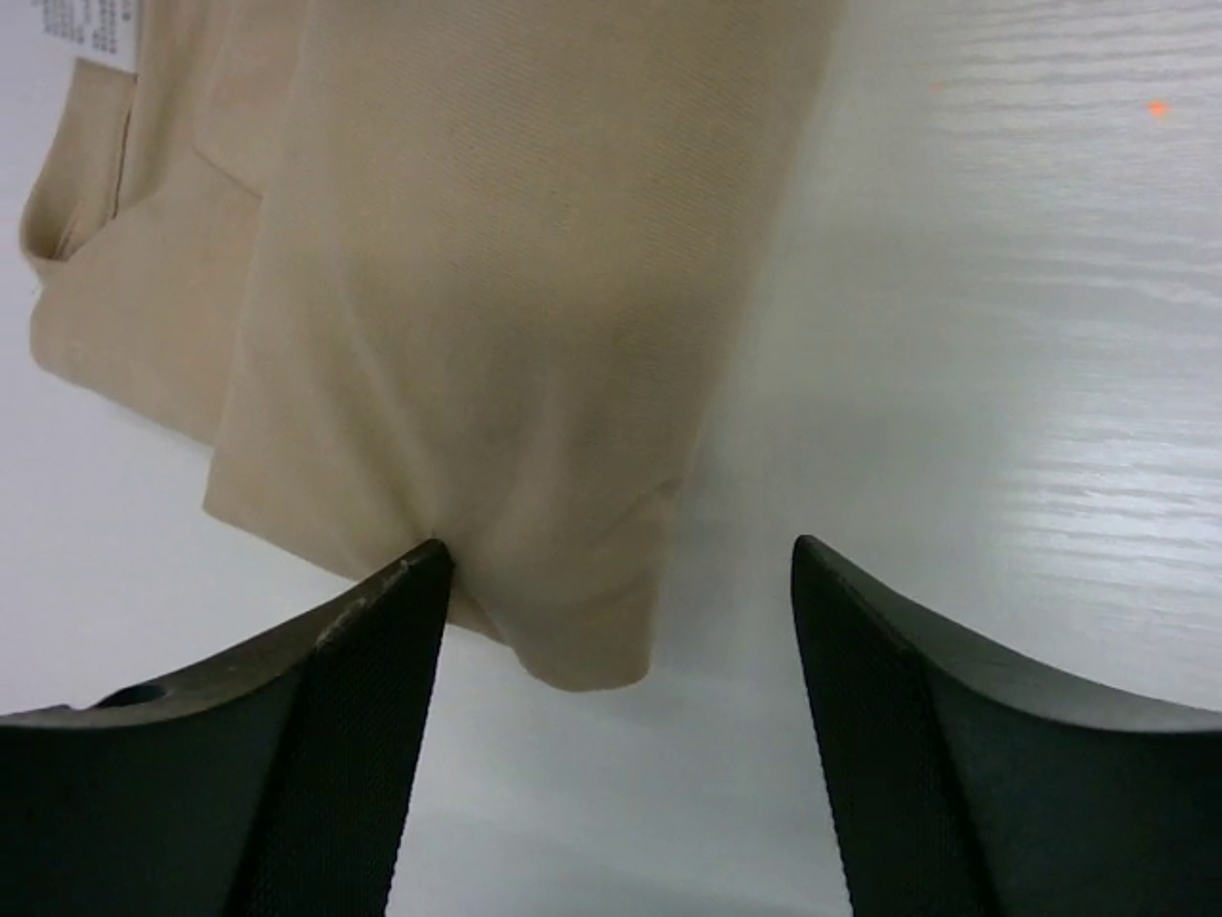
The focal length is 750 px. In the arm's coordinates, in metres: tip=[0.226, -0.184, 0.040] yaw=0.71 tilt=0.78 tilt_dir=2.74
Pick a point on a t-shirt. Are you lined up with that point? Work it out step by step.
T-shirt: pixel (478, 287)
Going straight down, the gripper lands at: (613, 555)
Gap right in the picture: about -0.019 m
Gap up in the picture: about 0.052 m
Picture right, in the arm's axes = (cos(yaw), sin(yaw)) = (cos(0.71), sin(0.71)) = (0.758, 0.652)
Picture up, in the arm's axes = (-sin(yaw), cos(yaw)) = (-0.652, 0.758)
Move = gap right * picture right + gap up * picture up = -0.019 * (0.758, 0.652) + 0.052 * (-0.652, 0.758) = (-0.048, 0.027) m
New position = tip + move = (0.226, -0.184) + (-0.048, 0.027) = (0.178, -0.157) m
Distance to move = sqrt((-0.048)^2 + 0.027^2) = 0.055 m
Lined up (within 0.02 m)? 0.055 >= 0.02, so no
